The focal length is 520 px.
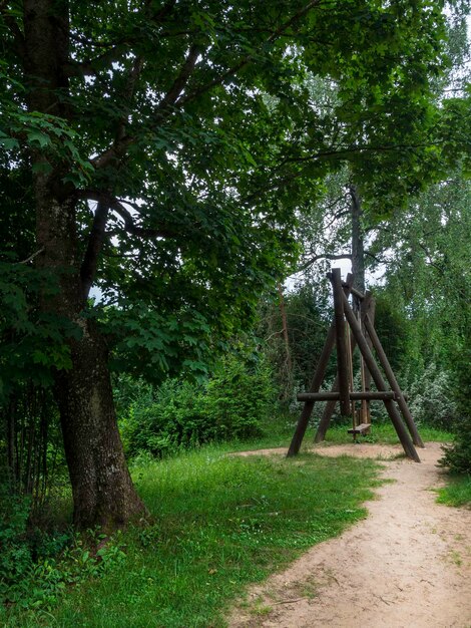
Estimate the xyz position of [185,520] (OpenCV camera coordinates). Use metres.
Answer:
(-0.55, 2.29, 5.80)

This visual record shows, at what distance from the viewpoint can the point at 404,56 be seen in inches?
242

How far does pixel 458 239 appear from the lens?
14.0 meters

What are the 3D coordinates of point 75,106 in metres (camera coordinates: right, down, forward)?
(-1.53, -1.98, 4.99)

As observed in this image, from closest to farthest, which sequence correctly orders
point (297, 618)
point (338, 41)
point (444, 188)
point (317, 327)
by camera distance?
point (297, 618) → point (338, 41) → point (444, 188) → point (317, 327)

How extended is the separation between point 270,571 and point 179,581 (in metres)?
0.81

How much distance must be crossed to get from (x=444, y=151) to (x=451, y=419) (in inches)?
401

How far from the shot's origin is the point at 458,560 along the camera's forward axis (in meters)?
4.73

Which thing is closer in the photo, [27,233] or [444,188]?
[27,233]

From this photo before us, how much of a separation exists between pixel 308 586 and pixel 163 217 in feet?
12.0

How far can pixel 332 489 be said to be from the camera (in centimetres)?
725

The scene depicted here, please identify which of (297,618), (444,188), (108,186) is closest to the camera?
(297,618)

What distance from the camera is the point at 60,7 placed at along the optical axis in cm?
522

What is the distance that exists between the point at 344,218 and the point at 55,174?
47.9 feet

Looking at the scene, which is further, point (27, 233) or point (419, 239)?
point (419, 239)

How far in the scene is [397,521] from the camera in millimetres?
5871

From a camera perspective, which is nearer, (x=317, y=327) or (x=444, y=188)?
(x=444, y=188)

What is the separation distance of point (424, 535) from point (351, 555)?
106cm

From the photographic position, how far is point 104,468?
210 inches

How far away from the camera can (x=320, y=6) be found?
6.07m

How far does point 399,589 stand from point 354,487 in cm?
327

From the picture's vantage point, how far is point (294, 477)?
8242 mm

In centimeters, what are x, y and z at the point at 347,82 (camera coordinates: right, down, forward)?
(145, -300, 679)
